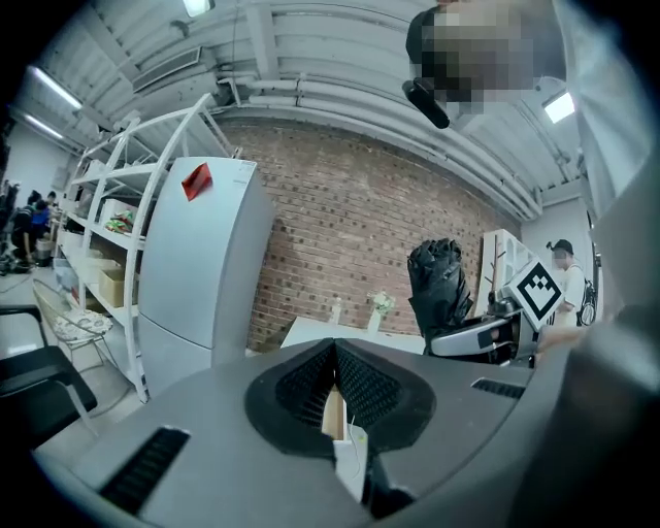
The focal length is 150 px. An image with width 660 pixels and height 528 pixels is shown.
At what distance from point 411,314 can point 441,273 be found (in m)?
1.263

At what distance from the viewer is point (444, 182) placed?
4.458 feet

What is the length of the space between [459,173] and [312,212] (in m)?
1.741

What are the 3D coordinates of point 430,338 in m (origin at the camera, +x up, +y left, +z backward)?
(-0.097, -0.126, -0.170)

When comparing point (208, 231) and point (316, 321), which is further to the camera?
point (316, 321)

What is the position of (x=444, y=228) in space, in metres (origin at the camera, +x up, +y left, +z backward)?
(0.346, -1.107, -1.322)

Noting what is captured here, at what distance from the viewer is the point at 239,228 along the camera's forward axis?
618 millimetres

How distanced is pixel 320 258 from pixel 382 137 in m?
1.358

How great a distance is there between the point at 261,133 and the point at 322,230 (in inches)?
45.81

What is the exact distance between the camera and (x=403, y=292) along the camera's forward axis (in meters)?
1.239

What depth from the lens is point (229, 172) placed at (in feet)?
1.789

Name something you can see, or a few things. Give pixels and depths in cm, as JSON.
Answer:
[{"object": "brick wall", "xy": [351, 238], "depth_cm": 120.8}, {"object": "grey fridge", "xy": [196, 269], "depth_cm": 52.2}, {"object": "umbrella", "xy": [440, 289], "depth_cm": 18.1}]

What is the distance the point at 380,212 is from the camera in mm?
1245

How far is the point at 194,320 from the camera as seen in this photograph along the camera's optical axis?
51.4 centimetres

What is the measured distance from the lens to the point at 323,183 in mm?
1204

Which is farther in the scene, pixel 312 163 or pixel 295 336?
pixel 312 163

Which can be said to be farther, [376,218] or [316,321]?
[376,218]

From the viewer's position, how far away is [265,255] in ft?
3.712
